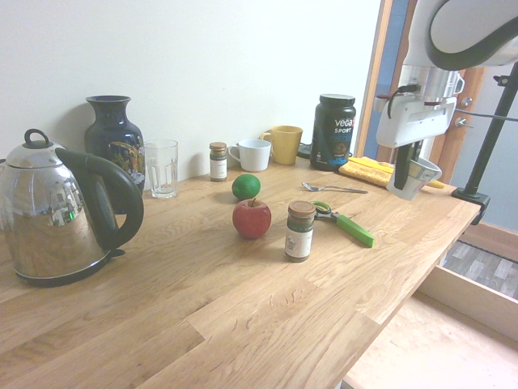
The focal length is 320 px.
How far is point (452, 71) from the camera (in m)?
0.502
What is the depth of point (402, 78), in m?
0.543
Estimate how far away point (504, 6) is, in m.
0.347
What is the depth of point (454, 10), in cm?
37.8
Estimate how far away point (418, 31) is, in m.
0.498
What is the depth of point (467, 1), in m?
0.368
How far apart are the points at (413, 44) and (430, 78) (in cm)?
6.3
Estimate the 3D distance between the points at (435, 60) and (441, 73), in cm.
9.1
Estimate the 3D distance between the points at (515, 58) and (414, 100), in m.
0.131
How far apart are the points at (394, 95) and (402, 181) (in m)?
0.190
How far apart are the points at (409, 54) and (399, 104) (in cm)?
9.7
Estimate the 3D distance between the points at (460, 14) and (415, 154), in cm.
26.9
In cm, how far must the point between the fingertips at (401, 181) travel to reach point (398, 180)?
0.9
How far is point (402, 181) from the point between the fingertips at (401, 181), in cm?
1.1
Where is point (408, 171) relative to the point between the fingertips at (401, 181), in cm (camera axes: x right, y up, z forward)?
0.2, 1.8, -2.4
